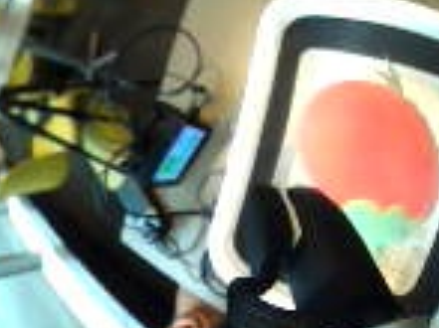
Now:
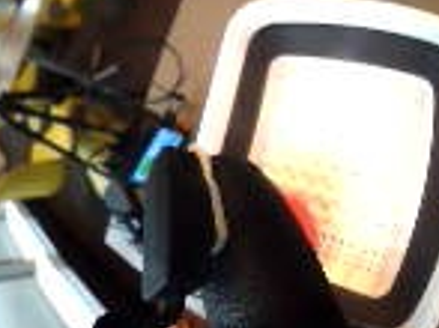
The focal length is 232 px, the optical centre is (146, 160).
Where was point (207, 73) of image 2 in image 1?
[232, 67]
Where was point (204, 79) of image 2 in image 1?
[228, 72]
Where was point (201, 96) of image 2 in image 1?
[226, 91]
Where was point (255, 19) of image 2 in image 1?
[284, 15]
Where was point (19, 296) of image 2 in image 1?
[26, 290]
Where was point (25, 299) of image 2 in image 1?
[32, 292]
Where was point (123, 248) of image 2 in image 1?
[141, 247]
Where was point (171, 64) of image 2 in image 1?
[186, 53]
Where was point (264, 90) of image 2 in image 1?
[294, 88]
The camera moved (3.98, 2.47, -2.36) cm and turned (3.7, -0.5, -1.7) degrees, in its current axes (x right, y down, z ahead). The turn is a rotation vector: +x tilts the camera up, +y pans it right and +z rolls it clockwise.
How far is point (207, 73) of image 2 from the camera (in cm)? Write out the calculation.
Same point in image 1: (232, 67)
Lens distortion: too large to triangulate
Depth by eye ≈ 43.1 cm
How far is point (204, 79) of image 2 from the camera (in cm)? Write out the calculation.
Same point in image 1: (228, 72)
Lens distortion: too large to triangulate
Depth by eye ≈ 43.5 cm
